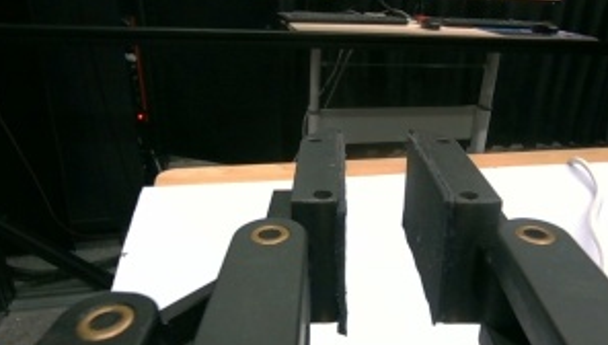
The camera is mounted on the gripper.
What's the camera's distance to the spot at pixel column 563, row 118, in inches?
around 91.3 inches
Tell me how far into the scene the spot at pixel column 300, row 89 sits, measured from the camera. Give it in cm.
around 202.1 centimetres
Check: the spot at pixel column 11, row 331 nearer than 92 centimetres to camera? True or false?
false
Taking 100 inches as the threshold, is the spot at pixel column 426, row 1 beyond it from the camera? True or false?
false
